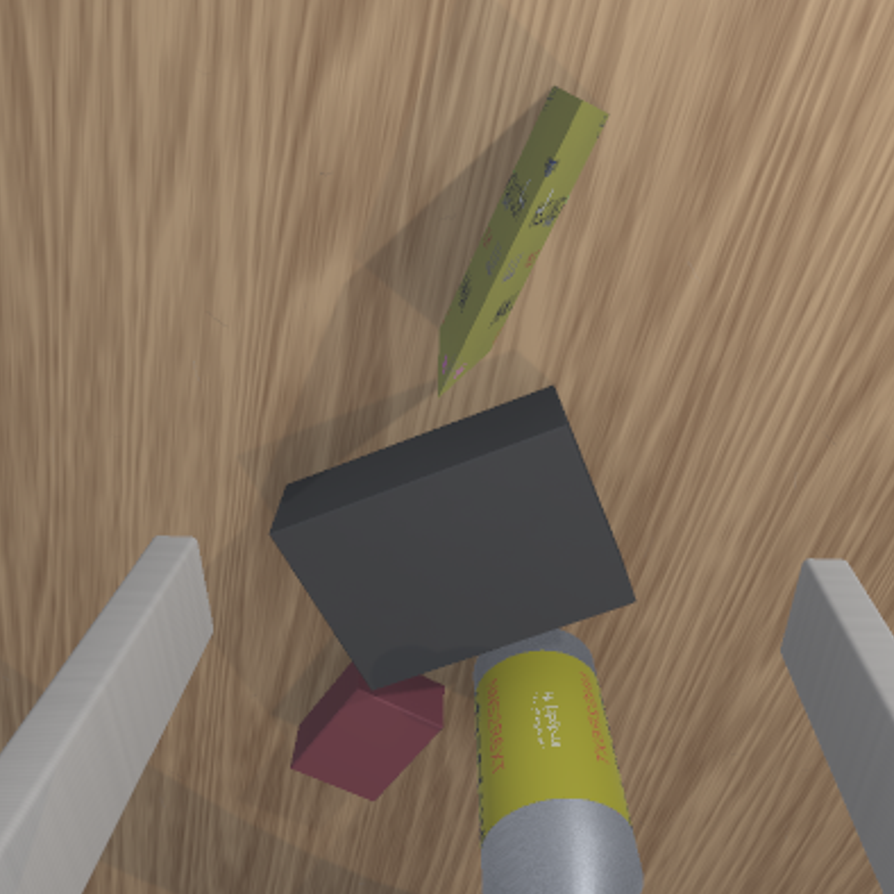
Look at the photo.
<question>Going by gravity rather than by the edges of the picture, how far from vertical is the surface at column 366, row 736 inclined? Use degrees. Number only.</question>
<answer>90</answer>
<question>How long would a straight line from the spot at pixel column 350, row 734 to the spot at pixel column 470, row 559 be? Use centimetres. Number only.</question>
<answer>12</answer>
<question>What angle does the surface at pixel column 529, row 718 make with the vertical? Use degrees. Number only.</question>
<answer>0</answer>
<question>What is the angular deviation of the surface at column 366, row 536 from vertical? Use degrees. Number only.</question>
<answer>90</answer>
